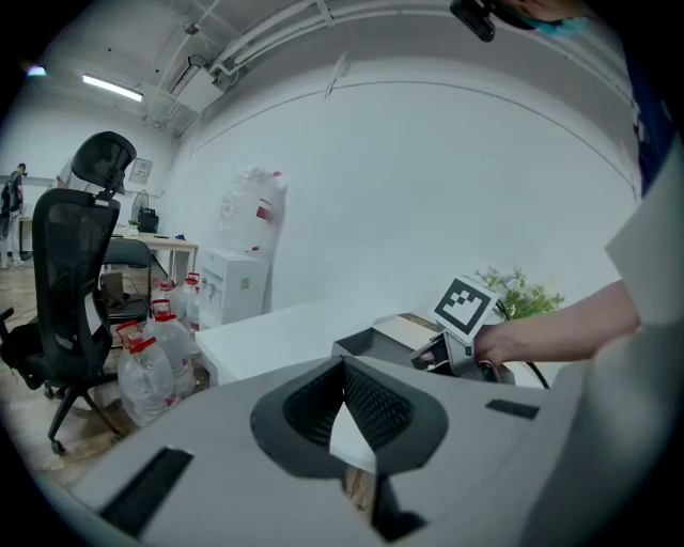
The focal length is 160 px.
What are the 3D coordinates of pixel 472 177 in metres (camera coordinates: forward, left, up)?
(0.539, -0.583, 0.434)

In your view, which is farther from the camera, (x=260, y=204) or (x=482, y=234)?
(x=260, y=204)

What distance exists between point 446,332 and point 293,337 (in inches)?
12.54

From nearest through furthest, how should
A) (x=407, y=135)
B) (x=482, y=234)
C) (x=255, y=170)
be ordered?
(x=482, y=234) → (x=407, y=135) → (x=255, y=170)

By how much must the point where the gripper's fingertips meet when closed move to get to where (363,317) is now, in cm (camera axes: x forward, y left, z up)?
(49.8, -7.6, -11.2)

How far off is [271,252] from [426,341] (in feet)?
3.056

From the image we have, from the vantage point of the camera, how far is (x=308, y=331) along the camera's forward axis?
406 mm

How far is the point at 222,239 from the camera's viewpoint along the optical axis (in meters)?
0.753

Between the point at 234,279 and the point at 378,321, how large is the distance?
73.5cm

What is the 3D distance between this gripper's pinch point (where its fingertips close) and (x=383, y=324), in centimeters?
29.6

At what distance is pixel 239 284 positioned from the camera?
0.773 m

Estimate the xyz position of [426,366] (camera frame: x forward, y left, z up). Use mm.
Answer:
(188, -116, -126)

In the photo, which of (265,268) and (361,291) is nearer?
(361,291)

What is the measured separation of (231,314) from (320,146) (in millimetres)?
1094

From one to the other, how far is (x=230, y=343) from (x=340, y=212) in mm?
715

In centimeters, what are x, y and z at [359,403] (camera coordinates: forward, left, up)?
(7.9, -1.0, -7.5)

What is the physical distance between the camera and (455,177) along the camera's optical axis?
0.569m

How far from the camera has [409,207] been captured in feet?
2.148

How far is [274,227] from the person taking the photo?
0.942m

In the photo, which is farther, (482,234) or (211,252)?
(211,252)

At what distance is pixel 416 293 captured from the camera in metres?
0.654

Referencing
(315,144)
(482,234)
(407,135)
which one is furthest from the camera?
(315,144)

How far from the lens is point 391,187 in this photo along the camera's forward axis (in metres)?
0.681

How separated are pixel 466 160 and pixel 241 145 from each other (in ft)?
5.886

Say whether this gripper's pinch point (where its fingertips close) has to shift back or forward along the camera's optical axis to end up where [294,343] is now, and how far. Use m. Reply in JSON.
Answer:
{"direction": "forward", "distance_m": 0.229}

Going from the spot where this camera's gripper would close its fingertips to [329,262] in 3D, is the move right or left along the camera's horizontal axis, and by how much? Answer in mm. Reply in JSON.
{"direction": "left", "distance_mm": 70}

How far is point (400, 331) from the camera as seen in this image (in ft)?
1.165
